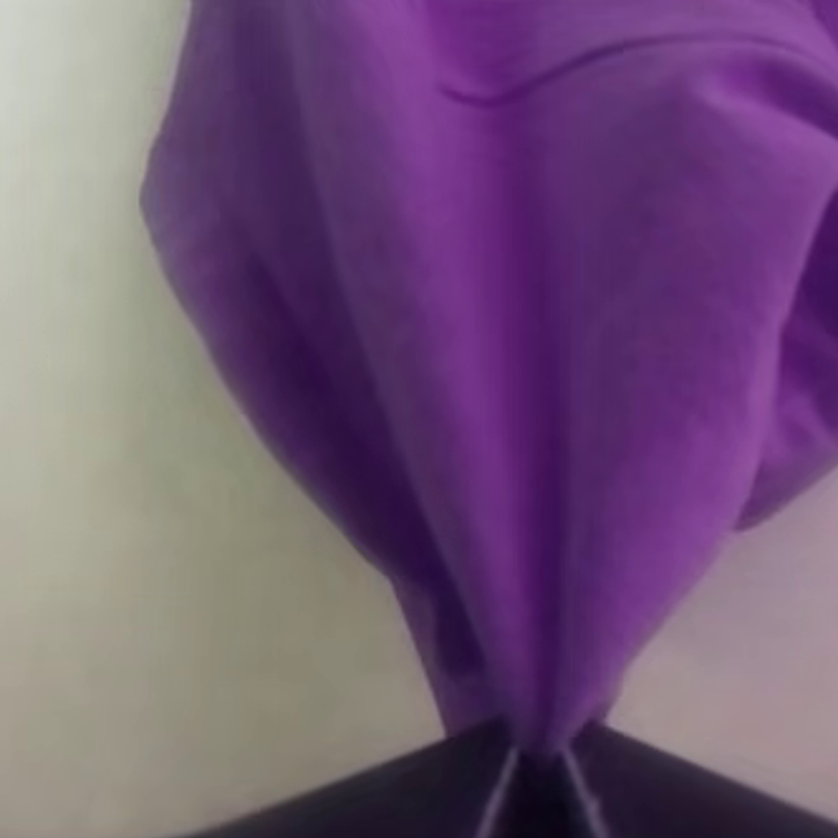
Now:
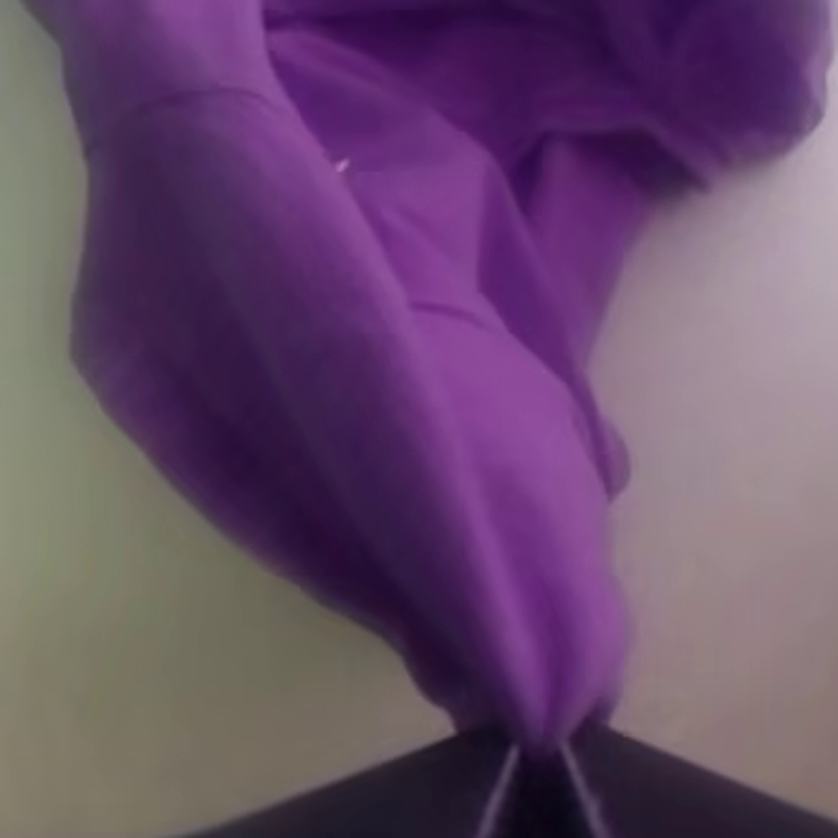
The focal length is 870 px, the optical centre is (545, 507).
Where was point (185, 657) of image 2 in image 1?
[179, 679]
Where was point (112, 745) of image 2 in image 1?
[65, 779]
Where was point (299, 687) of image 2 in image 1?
[341, 755]
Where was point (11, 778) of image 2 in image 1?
out of view
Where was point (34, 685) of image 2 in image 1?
out of view
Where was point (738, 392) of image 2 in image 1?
out of view
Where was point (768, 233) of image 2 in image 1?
out of view
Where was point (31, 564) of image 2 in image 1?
out of view
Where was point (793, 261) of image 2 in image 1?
out of view
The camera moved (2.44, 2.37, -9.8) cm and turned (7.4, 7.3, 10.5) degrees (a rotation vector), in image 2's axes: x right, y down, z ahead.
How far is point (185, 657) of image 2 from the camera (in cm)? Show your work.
Same point in image 1: (179, 679)
Lens distortion: too large to triangulate
Estimated depth ≈ 24.2 cm
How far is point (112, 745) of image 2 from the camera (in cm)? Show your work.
Same point in image 1: (65, 779)
Lens distortion: too large to triangulate
Estimated depth ≈ 23.2 cm
